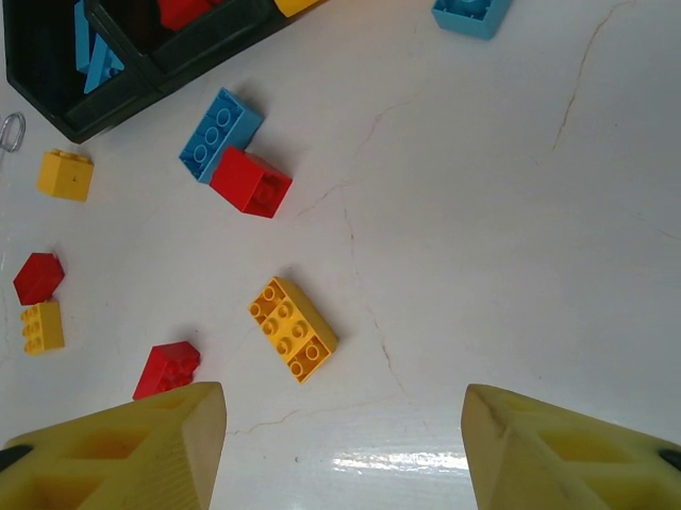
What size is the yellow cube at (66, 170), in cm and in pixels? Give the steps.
Real span ~ 4.3 cm
Opposite edges: (60, 197), (70, 153)
Span in pixels = sqrt((70 - 60)**2 + (197 - 153)**2) = 45 px
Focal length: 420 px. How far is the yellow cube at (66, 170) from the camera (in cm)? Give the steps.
Depth = focal length * real span / span in pixels = 420 * 4.3 / 45 = 40.1 cm
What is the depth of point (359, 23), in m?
0.27
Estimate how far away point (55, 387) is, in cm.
42.7
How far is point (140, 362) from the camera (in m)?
0.36
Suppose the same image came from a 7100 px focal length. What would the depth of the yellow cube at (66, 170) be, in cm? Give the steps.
Depth = focal length * real span / span in pixels = 7100 * 4.3 / 45 = 678.4 cm
